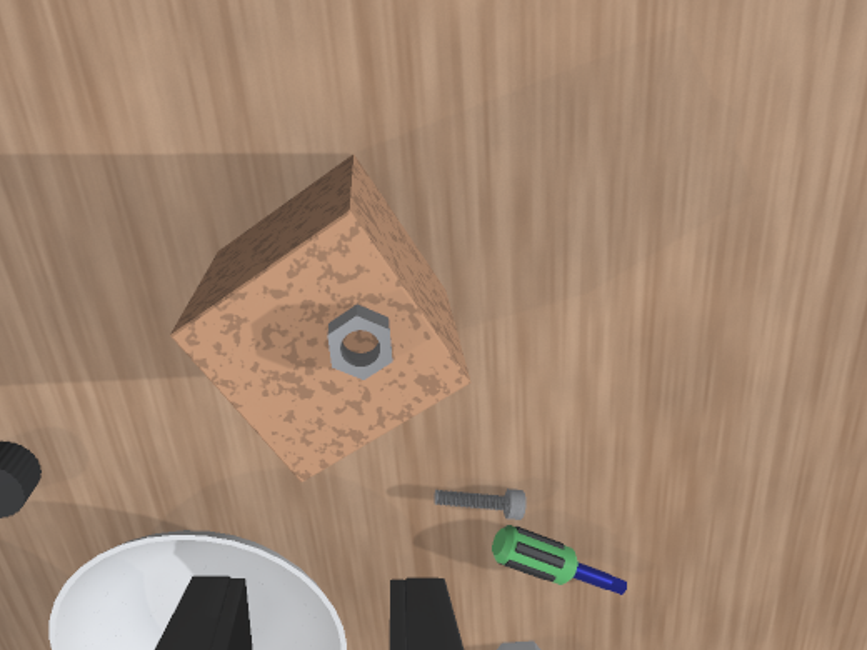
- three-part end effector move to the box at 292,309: left: 1.9 cm / up: 0.4 cm / forward: 13.3 cm
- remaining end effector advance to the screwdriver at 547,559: 21.2 cm
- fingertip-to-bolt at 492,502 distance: 26.3 cm
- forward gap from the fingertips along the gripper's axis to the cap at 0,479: 20.2 cm
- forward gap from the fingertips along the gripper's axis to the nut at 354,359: 12.8 cm
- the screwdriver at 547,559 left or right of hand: right
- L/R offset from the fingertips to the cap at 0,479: left: 17.0 cm
